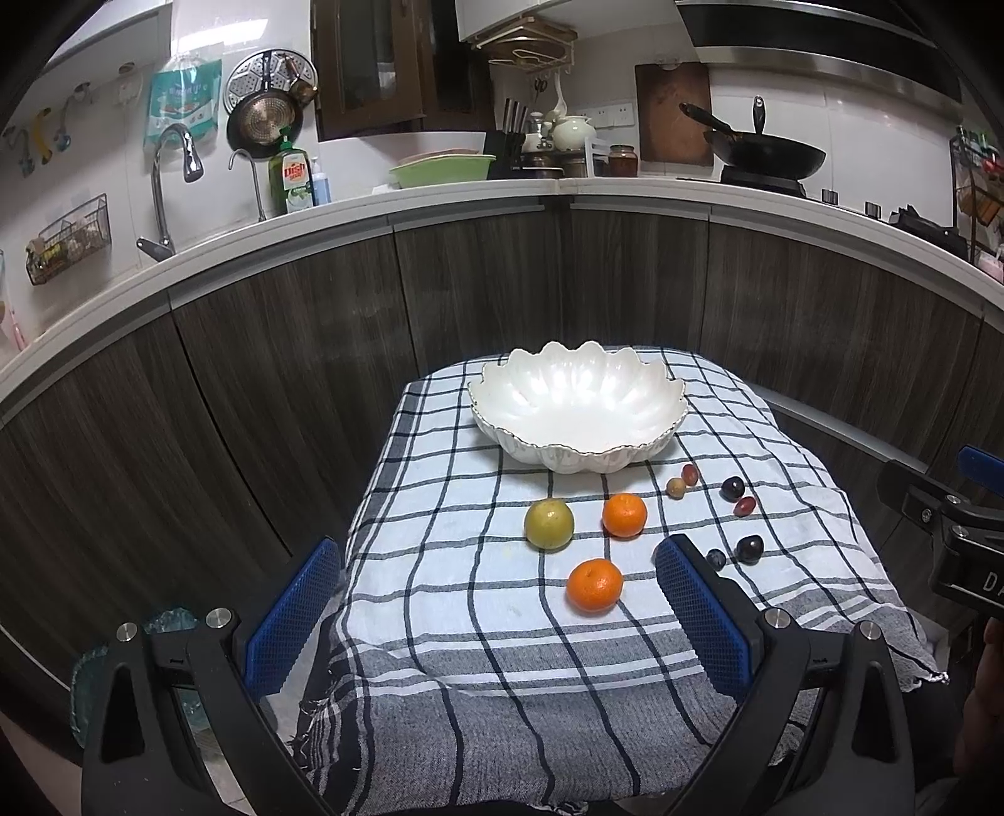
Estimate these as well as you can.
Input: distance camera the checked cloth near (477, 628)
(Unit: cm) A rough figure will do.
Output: ~29 cm.
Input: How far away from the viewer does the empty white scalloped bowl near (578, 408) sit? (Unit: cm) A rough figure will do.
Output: ~55 cm.
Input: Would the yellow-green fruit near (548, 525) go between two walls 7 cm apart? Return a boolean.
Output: True
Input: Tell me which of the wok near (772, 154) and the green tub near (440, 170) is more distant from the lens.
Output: The green tub.
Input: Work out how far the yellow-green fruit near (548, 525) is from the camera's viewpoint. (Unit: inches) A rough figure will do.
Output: ~13 in.
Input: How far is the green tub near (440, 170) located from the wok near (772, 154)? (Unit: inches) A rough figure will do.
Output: ~33 in.
